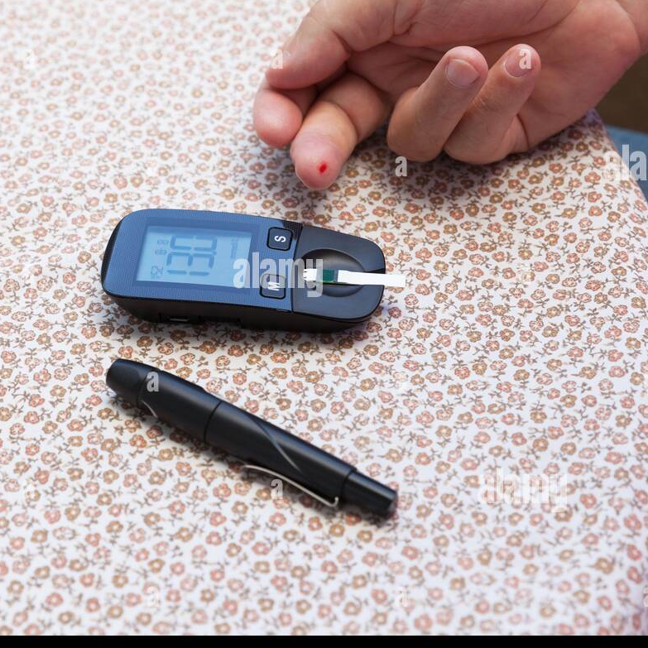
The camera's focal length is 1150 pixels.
Of pixel x=166, y=144 and the pen clip, the shallower in depth is the pen clip.
Seen from the camera, the glucose meter lies at a depth of 15 inches.
The lancing device lies at roughly 14 inches from the camera.
